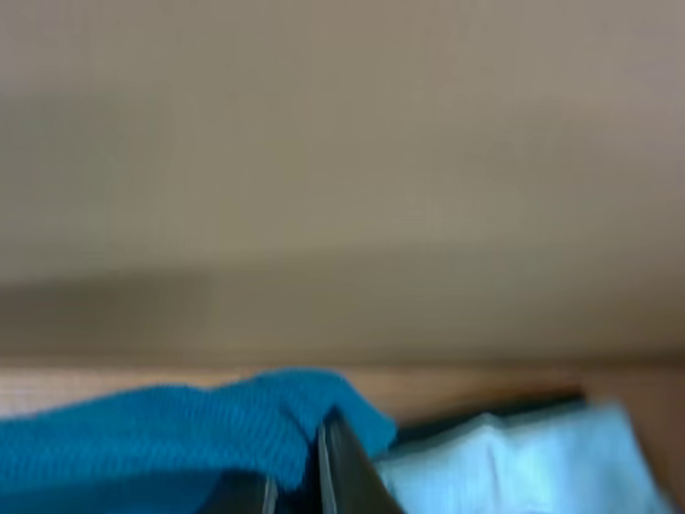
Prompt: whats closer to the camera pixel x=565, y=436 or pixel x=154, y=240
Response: Pixel x=154, y=240

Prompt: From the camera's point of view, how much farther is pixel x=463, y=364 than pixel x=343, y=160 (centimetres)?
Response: 24.8 cm

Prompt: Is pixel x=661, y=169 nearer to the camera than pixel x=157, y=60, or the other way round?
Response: Pixel x=157, y=60

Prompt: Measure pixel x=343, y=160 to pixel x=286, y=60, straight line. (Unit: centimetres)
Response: 6.2 cm

